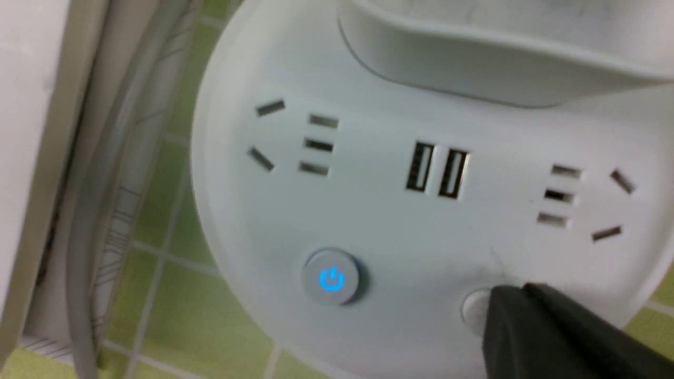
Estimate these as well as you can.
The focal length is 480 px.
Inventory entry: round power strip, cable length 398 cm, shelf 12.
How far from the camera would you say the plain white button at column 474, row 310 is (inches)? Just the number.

5.0

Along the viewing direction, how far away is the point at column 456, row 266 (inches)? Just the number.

4.9

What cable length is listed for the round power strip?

The listed cable length is 398 cm.

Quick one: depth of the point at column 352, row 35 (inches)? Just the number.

4.5

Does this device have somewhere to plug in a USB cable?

Yes, it does.

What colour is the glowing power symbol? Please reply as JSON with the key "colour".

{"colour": "blue"}

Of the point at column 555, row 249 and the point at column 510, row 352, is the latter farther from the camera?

Nope.

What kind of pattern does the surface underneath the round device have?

A grid of square tiles

